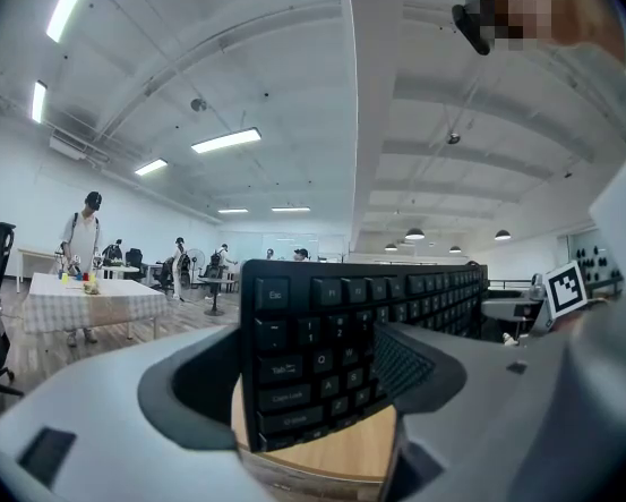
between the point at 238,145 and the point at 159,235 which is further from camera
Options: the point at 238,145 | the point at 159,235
the point at 159,235
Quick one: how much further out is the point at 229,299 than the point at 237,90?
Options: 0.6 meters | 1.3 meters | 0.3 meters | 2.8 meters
2.8 meters
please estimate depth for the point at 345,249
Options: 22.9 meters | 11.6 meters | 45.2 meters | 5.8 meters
5.8 meters
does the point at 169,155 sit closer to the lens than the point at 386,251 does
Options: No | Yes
Yes
